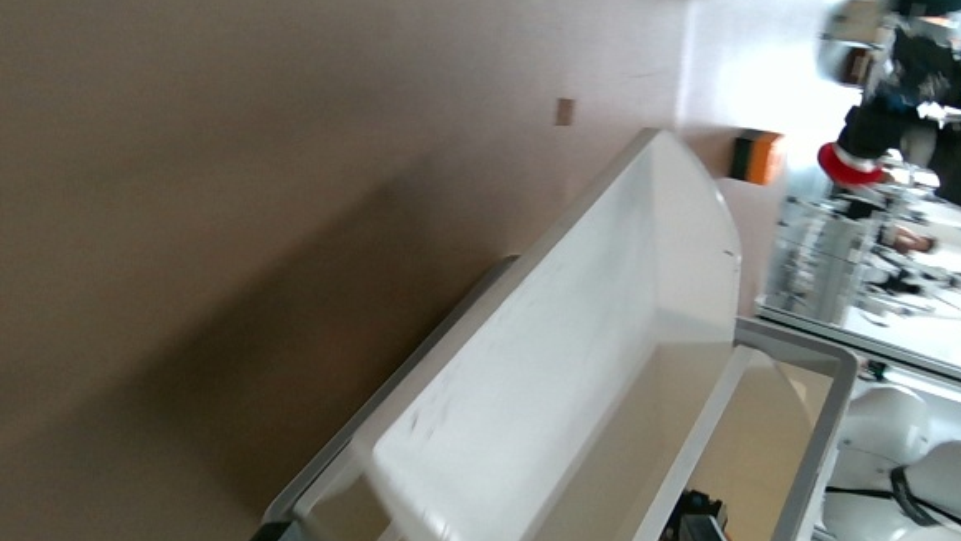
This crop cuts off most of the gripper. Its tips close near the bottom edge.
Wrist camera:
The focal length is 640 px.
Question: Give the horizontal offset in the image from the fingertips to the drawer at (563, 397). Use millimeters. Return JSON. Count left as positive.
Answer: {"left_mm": -27}

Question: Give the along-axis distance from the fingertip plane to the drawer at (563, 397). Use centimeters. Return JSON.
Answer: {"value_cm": 21.9}

